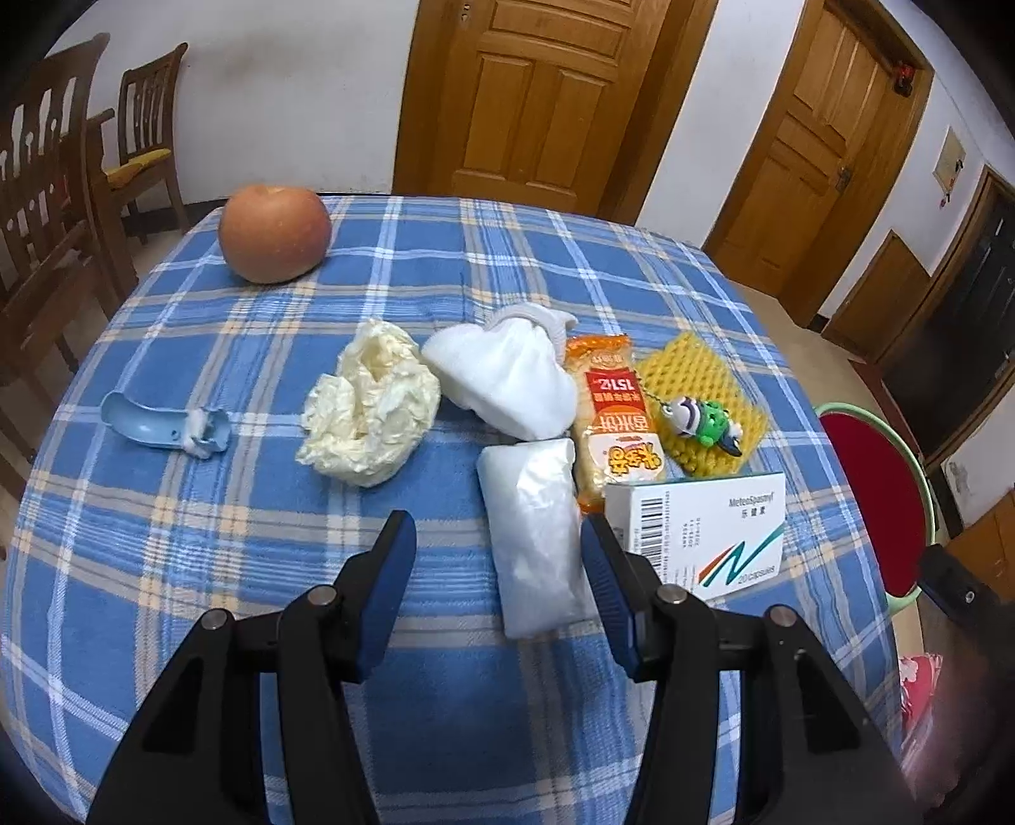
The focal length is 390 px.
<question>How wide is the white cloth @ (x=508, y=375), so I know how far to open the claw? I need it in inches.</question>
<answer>2.1 inches</answer>
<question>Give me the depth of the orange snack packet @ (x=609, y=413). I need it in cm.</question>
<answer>16.2 centimeters</answer>
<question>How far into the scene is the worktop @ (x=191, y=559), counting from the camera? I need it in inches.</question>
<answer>4.2 inches</answer>
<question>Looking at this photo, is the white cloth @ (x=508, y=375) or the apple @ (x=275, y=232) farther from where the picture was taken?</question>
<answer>The apple</answer>
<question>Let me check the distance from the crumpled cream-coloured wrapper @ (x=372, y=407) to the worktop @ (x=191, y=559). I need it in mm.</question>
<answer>99 millimeters</answer>
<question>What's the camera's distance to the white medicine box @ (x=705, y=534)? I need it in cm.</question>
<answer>12.7 centimeters</answer>
